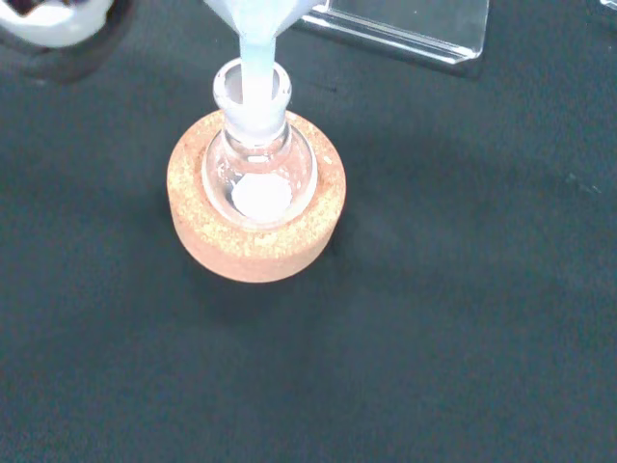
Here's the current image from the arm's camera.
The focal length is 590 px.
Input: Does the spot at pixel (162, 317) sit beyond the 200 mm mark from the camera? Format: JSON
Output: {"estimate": true}
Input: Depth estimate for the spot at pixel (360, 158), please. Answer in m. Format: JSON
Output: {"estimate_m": 0.308}
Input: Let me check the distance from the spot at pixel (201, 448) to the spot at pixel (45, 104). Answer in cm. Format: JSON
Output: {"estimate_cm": 18.1}
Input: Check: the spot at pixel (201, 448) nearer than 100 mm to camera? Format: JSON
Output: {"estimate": false}
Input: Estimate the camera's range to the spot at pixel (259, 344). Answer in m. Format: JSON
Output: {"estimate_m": 0.260}
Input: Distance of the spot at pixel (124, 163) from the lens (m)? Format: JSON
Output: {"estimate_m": 0.286}
